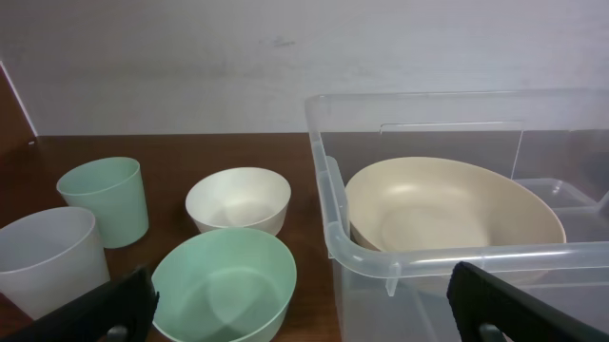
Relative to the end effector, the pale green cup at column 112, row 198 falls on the left.
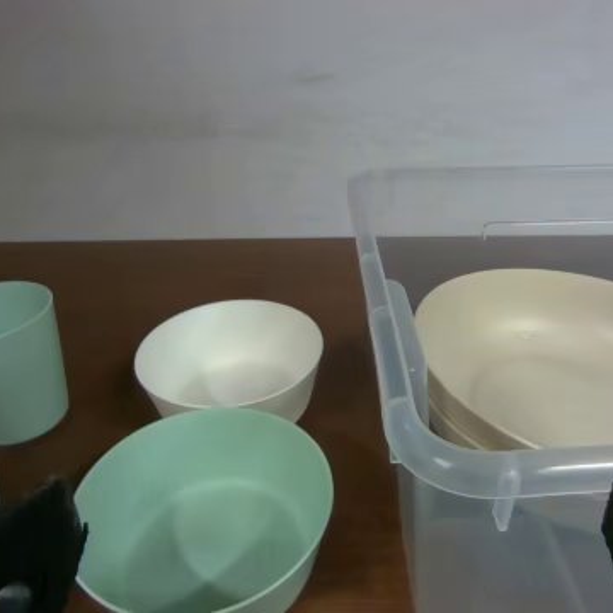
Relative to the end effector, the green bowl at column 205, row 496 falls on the left.
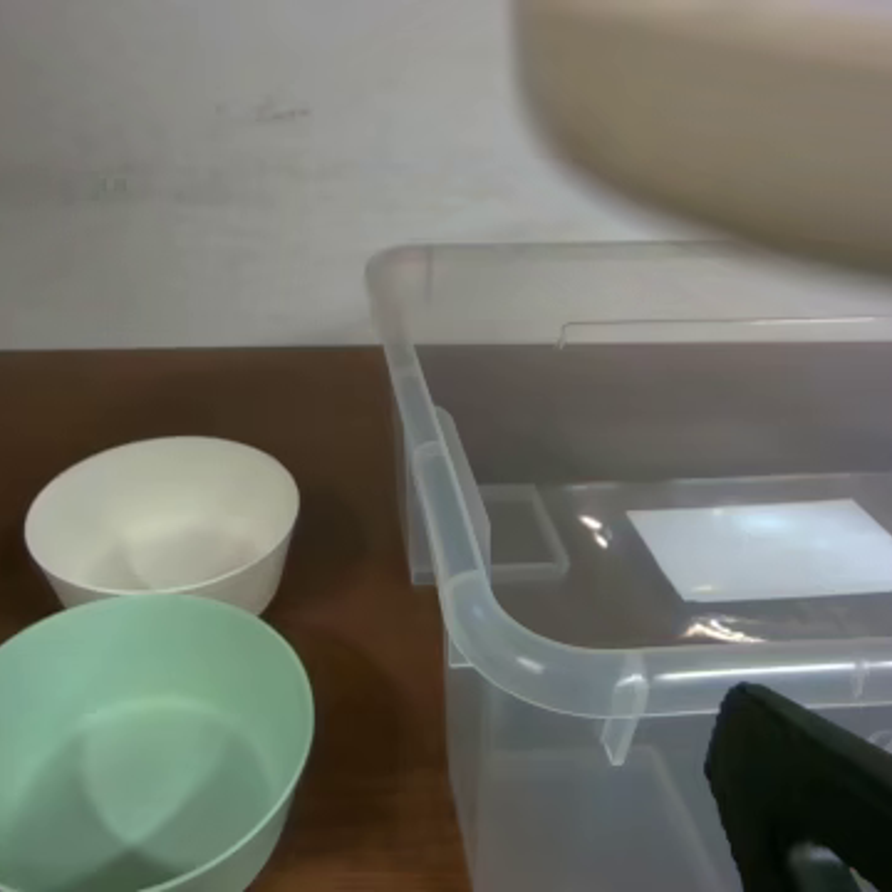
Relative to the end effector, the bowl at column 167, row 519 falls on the left.
